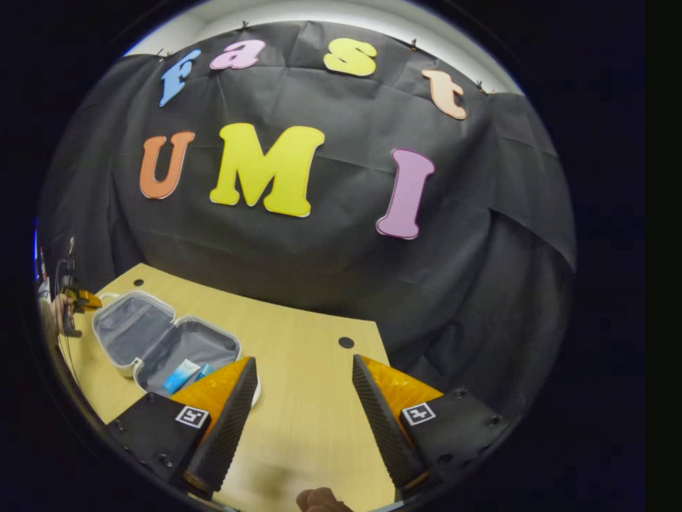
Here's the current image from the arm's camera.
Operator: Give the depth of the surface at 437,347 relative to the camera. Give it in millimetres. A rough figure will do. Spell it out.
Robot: nine hundred forty-five millimetres
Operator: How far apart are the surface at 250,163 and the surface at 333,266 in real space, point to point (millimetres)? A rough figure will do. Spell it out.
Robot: four hundred sixty-three millimetres
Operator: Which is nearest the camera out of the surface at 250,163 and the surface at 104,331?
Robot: the surface at 104,331
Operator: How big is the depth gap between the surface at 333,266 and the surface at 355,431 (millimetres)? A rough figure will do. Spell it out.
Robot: three hundred eighty-eight millimetres
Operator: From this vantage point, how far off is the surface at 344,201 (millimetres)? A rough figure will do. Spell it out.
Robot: six hundred ninety-one millimetres
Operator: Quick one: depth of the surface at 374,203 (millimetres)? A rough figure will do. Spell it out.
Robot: six hundred ninety-six millimetres
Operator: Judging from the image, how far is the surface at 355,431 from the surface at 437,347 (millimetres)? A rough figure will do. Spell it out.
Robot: seven hundred five millimetres
